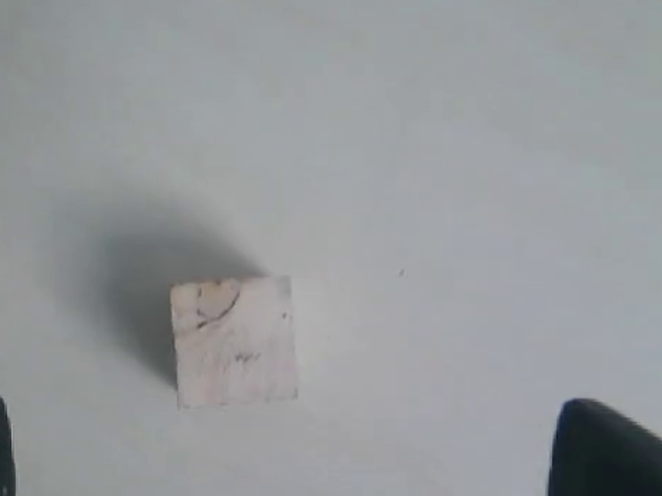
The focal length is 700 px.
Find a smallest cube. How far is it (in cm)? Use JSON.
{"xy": [236, 339], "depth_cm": 22.6}
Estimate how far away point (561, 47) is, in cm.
29.4
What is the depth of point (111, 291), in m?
0.266
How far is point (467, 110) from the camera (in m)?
0.287
